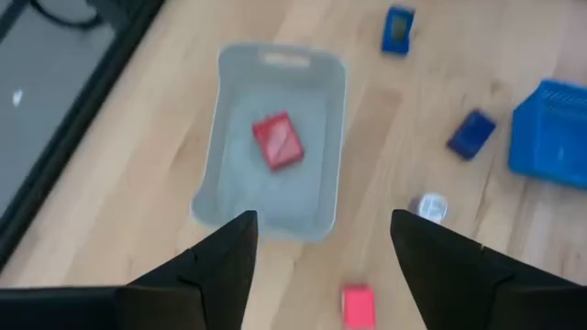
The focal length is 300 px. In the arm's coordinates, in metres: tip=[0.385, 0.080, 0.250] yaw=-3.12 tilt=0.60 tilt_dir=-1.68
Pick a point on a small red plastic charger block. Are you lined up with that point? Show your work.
Small red plastic charger block: pixel (273, 131)
Spot straight below the gripper: (290, 233)
Offset right in the picture ≈ -0.018 m
Offset up in the picture ≈ 0.118 m
Picture right, in the arm's axes = (cos(yaw), sin(yaw)) = (cos(-3.12), sin(-3.12)) = (-1.000, -0.022)
Picture up, in the arm's axes = (-sin(yaw), cos(yaw)) = (0.022, -1.000)
Move = offset right · picture right + offset up · picture up = -0.018 · (-1.000, -0.022) + 0.118 · (0.022, -1.000) = (0.021, -0.118) m
Goal = tip + move = (0.385, 0.080) + (0.021, -0.118) = (0.406, -0.038) m
Distance to move = √(0.021² + (-0.118)²) = 0.120 m
Lined up (within 0.02 m)? 0.120 ≥ 0.02, so no
